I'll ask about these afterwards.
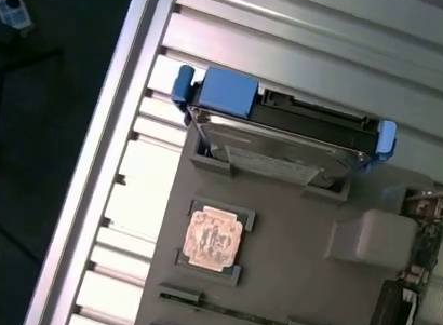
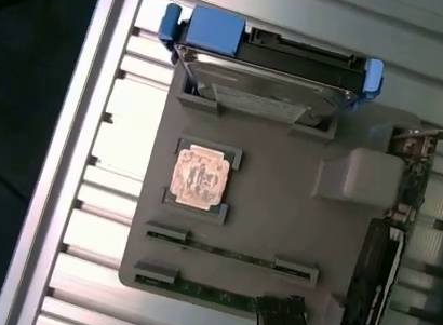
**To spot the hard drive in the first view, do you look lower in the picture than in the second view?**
Yes

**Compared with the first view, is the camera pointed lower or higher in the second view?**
Lower

